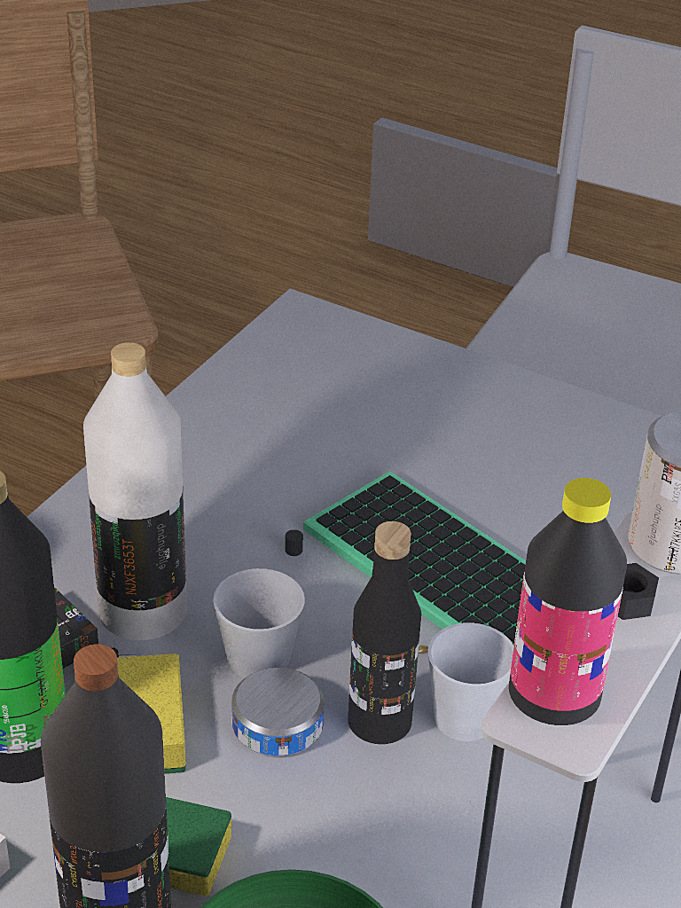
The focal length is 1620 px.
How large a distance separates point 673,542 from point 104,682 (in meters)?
0.442

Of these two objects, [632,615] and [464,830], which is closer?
[632,615]

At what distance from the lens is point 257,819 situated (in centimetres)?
141.6

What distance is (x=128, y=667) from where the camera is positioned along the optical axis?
1.499m

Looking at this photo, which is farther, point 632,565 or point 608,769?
point 608,769

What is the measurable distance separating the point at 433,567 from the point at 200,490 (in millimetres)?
281

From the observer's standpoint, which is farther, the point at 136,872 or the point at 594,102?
the point at 594,102

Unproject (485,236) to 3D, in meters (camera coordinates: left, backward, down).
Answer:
(-0.306, -3.419, -0.459)

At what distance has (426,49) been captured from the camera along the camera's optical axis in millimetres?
4397

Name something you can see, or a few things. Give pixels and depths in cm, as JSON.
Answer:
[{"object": "bottle", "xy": [568, 610], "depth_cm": 106.5}]

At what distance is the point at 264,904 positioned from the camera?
1306mm

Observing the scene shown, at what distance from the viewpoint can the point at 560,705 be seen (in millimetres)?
1120

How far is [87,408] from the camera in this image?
3070 millimetres

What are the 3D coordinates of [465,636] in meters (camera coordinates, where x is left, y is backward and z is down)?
(-0.116, -1.501, 0.169)

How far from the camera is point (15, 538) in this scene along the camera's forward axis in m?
1.298

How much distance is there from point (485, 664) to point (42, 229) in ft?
4.763

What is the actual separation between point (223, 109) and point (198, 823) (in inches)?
116.22

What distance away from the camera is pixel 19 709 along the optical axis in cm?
138.4
